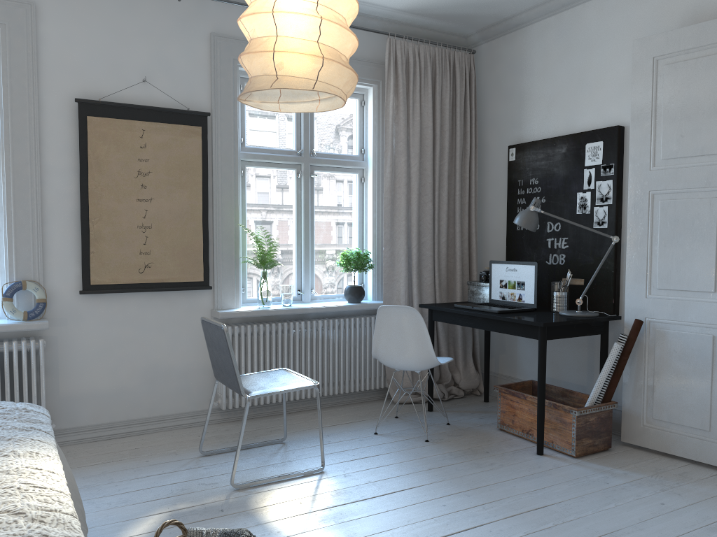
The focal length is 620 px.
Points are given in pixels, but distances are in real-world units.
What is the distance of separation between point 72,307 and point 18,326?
35 centimetres

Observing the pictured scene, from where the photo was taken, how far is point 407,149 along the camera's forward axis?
15.0 ft

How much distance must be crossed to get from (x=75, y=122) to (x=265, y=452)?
2.21 metres

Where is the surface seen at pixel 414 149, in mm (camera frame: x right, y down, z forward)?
(404, -943, 4502)

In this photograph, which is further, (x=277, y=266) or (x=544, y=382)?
(x=277, y=266)

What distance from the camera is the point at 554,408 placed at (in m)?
3.56

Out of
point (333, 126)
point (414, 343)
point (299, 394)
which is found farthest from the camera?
point (333, 126)

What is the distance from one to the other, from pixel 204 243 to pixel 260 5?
99.9 inches

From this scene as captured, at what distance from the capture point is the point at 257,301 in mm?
4170

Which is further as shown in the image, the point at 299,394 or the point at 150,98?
the point at 299,394

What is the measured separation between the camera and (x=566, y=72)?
4170 millimetres

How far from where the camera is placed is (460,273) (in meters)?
4.70

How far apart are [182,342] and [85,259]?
2.57 ft

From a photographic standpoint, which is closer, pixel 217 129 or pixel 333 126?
pixel 217 129

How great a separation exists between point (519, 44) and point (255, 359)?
9.67 ft

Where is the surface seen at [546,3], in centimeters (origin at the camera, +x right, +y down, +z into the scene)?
(127, -186, 418)

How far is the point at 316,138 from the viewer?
178 inches

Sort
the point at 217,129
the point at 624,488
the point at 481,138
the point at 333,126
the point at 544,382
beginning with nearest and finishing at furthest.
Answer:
1. the point at 624,488
2. the point at 544,382
3. the point at 217,129
4. the point at 333,126
5. the point at 481,138

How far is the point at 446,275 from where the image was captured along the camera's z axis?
4.71 m

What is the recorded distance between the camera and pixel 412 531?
8.43 feet

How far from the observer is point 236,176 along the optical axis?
410 cm

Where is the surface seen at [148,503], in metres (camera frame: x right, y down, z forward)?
(-0.96, 1.02, 2.84)

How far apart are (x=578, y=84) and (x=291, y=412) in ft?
9.65
